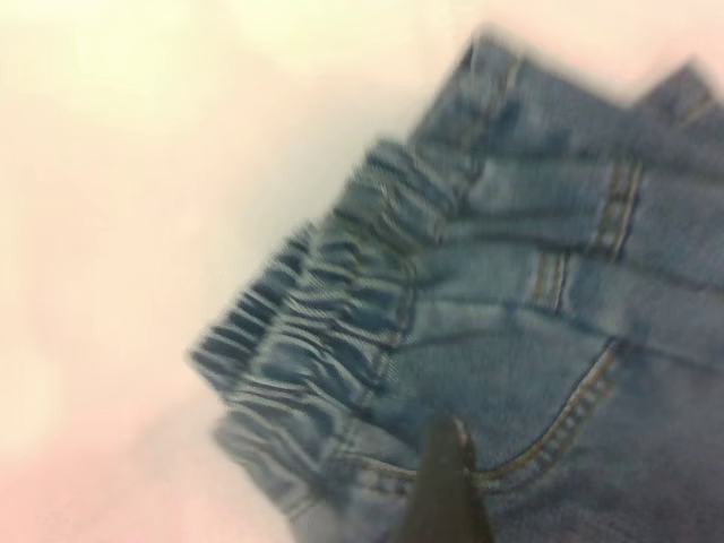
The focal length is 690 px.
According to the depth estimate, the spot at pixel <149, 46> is 31.8 cm from the camera.
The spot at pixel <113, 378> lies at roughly 32.6 cm from the camera.
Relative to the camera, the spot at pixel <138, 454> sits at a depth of 32.6 cm.
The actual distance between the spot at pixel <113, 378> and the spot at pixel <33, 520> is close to 7.9 cm.
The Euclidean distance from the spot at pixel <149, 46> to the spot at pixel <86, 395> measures 16.5 cm.
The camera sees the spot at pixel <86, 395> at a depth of 32.8 cm.
